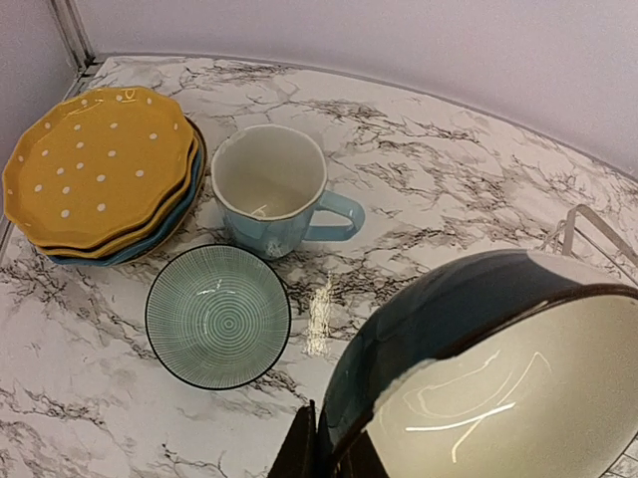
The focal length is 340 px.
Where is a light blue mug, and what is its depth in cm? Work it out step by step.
Location: (269, 168)
Edge pixels: (221, 207), (326, 174)
Size in pixels = √((326 - 221)² + (207 - 174)²) = 110 px
Physical size ≈ 7.6 cm
Depth = focal length · physical size / size in pixels = 340 · 7.6 / 110 = 23.5 cm
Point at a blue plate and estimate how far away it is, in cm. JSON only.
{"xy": [136, 249], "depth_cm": 25.5}
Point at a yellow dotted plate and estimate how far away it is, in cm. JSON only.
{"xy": [92, 171], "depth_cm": 25.4}
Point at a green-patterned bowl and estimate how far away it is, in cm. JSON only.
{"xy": [217, 306], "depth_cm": 28.1}
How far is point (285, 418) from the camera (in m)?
0.27
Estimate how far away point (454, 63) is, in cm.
41.4
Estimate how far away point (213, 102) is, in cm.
38.5
